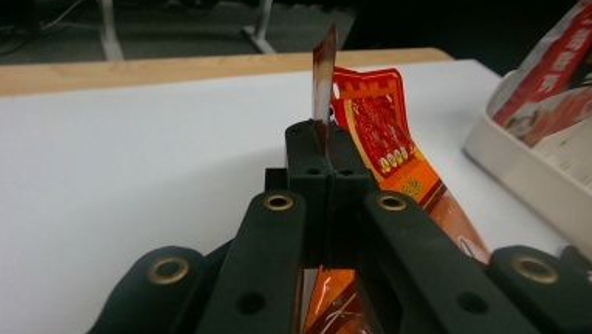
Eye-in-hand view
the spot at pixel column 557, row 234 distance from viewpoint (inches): 12.6
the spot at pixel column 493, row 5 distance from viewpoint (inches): 44.9
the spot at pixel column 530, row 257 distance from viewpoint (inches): 2.4
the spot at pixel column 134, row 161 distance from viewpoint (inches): 9.7
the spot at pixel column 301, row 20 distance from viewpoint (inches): 88.4
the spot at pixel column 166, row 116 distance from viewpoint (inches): 11.4
